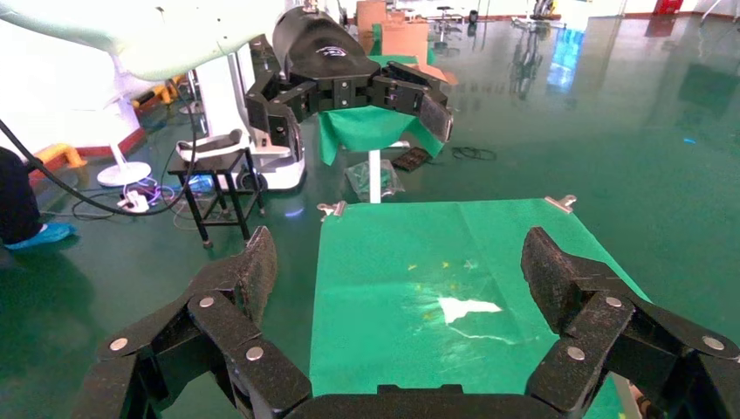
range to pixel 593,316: 9cm
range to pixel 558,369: 8cm
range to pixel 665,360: 9cm
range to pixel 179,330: 10cm
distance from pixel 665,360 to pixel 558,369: 3cm
